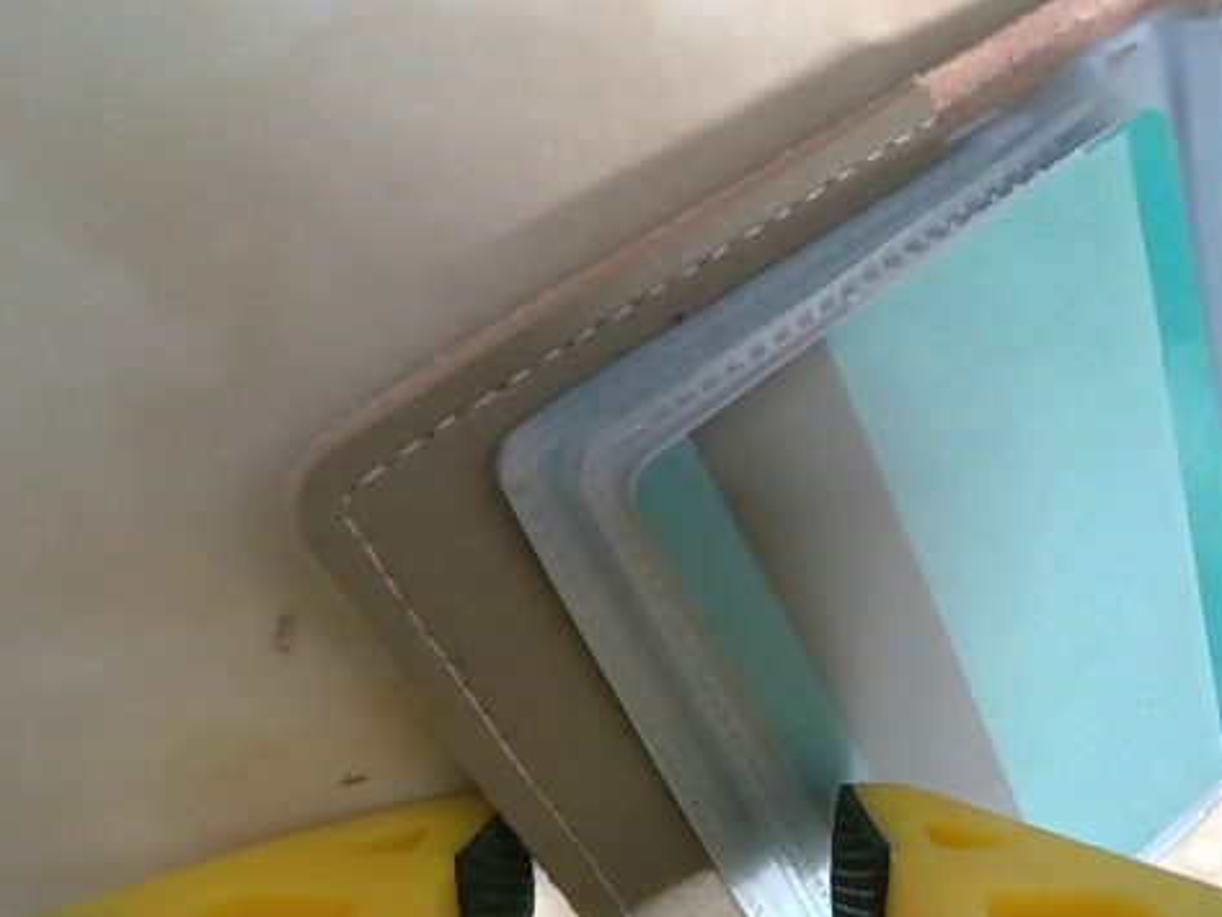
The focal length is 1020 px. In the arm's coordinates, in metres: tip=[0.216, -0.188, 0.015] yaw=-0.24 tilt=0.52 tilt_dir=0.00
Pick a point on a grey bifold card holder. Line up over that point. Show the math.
Grey bifold card holder: at (1029, 450)
Where the gripper would land: (673, 828)
Offset right in the image ≈ 0.033 m
Offset up in the image ≈ 0.034 m
Image right, in the arm's axes = (cos(yaw), sin(yaw)) = (cos(-0.24), sin(-0.24)) = (0.971, -0.238)
Image up, in the arm's axes = (-sin(yaw), cos(yaw)) = (0.238, 0.971)
Move = offset right × image right + offset up × image up = 0.033 × (0.971, -0.238) + 0.034 × (0.238, 0.971) = (0.040, 0.025) m
Target = tip + move = (0.216, -0.188) + (0.040, 0.025) = (0.256, -0.163) m
Length of the move = √(0.040² + 0.025²) = 0.047 m
Lined up already (within 0.02 m)? 0.047 ≥ 0.02, so no
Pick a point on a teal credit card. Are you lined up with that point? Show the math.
Teal credit card: at (954, 551)
Where the gripper would land: (673, 828)
Offset right in the image ≈ 0.025 m
Offset up in the image ≈ 0.026 m
Image right, in the arm's axes = (cos(yaw), sin(yaw)) = (cos(-0.24), sin(-0.24)) = (0.971, -0.238)
Image up, in the arm's axes = (-sin(yaw), cos(yaw)) = (0.238, 0.971)
Move = offset right × image right + offset up × image up = 0.025 × (0.971, -0.238) + 0.026 × (0.238, 0.971) = (0.030, 0.019) m
Target = tip + move = (0.216, -0.188) + (0.030, 0.019) = (0.246, -0.169) m
Length of the move = √(0.030² + 0.019²) = 0.036 m
Lined up (within 0.02 m)? 0.036 ≥ 0.02, so no
